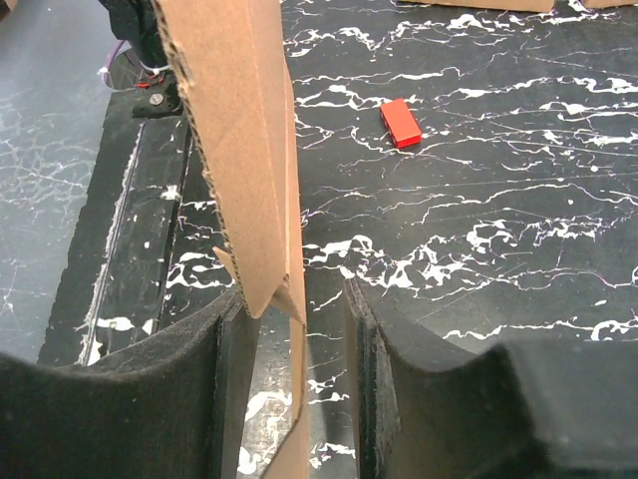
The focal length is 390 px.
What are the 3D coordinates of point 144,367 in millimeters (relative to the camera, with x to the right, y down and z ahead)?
(-32, 22, 70)

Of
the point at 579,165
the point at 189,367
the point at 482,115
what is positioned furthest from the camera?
the point at 482,115

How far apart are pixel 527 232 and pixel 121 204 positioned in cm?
44.5

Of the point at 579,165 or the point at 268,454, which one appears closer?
the point at 268,454

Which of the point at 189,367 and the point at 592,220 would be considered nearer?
the point at 189,367

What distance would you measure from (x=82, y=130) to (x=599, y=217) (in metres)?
0.63

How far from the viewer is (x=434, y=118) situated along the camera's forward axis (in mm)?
451

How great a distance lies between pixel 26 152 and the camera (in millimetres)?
529

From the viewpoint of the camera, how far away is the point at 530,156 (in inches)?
16.19

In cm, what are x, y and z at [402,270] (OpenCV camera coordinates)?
(7.9, 2.7, 37.9)

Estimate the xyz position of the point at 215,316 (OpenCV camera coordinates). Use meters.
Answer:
(-0.027, 0.019, 0.103)

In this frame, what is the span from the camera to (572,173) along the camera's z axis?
39.6cm

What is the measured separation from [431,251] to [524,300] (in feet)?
0.30

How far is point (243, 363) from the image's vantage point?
0.12 meters

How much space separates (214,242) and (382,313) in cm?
34.4

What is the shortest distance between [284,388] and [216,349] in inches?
10.59

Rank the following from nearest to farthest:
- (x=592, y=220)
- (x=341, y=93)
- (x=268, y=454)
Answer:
(x=268, y=454), (x=592, y=220), (x=341, y=93)

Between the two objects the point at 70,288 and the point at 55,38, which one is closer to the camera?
the point at 70,288

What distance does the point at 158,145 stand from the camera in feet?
1.64

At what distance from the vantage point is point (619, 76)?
439 millimetres

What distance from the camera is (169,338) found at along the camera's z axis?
3.42 inches

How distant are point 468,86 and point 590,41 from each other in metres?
0.16

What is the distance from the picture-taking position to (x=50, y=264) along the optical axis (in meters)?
0.44
